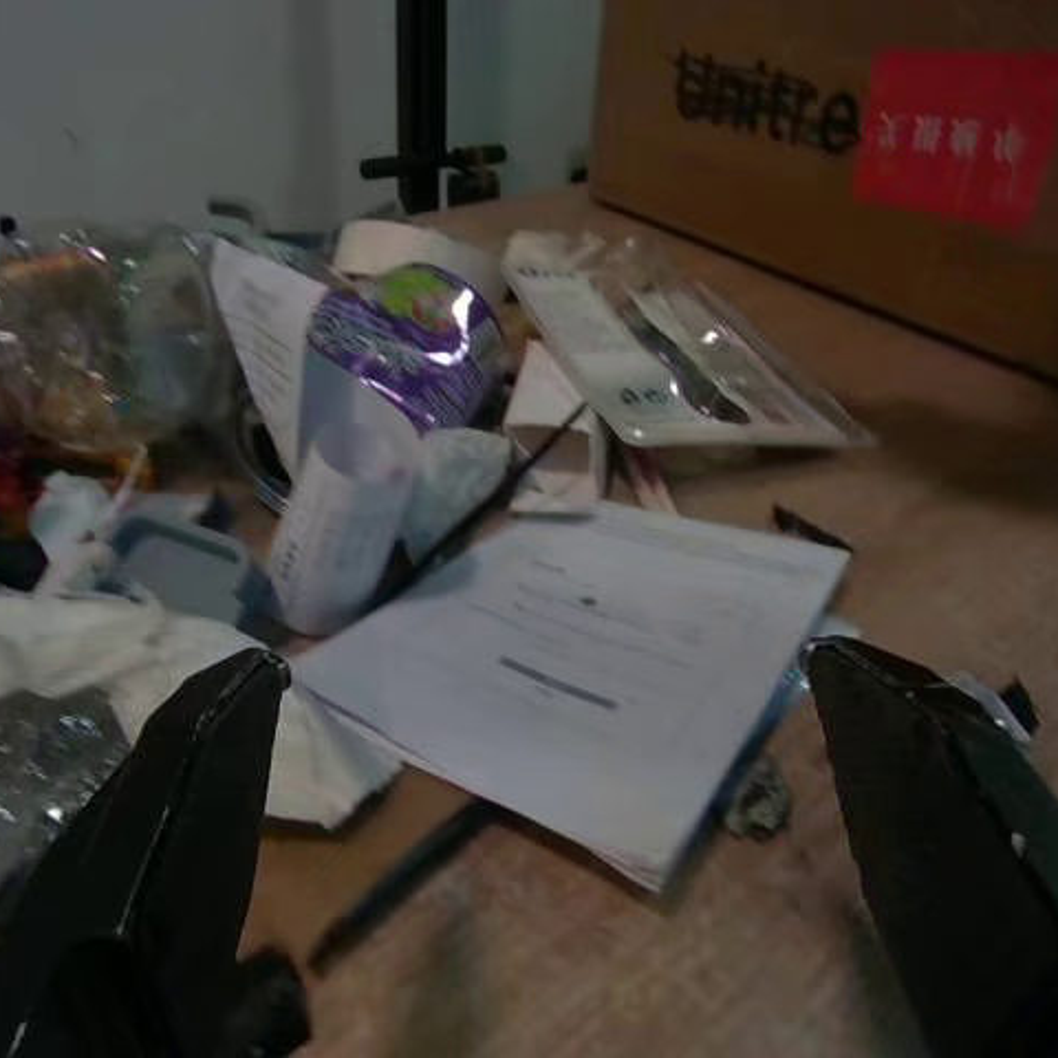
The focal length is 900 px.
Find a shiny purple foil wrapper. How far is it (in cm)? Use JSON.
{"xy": [415, 331], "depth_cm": 30.6}
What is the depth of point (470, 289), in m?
0.321
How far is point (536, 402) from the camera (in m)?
0.311
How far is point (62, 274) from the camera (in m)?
0.250
